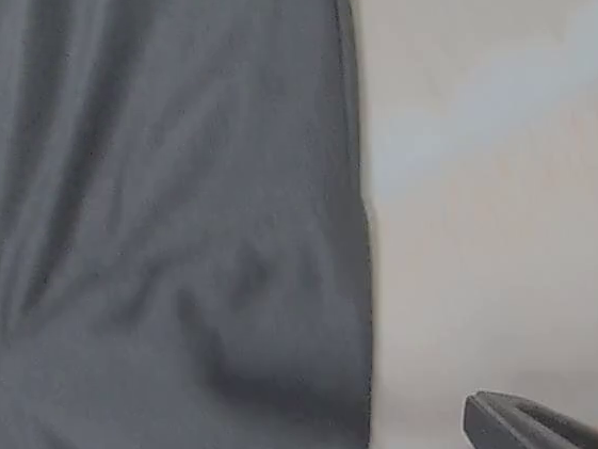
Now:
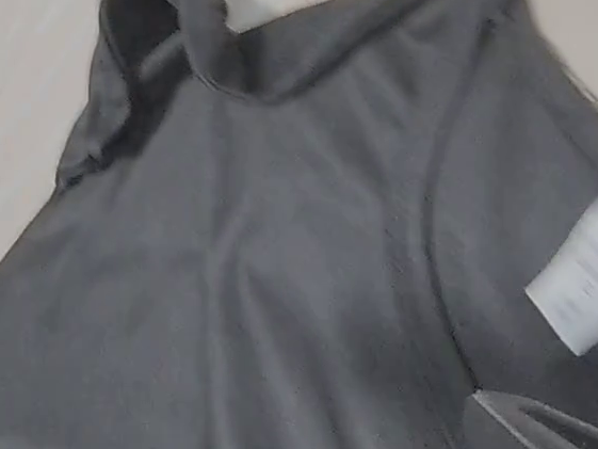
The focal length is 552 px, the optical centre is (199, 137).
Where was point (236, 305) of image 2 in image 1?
out of view
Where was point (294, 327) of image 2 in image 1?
out of view
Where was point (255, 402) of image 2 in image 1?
out of view
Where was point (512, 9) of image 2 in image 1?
out of view
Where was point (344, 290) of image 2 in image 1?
out of view
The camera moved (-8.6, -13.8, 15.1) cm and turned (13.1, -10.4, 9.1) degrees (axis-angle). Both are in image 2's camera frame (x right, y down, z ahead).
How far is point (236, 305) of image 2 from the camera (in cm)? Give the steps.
Match in image 1: out of view, so can't triangulate
Depth by eye ≈ 18.2 cm
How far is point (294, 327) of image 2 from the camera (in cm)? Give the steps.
Match in image 1: out of view, so can't triangulate
Depth by eye ≈ 16.1 cm
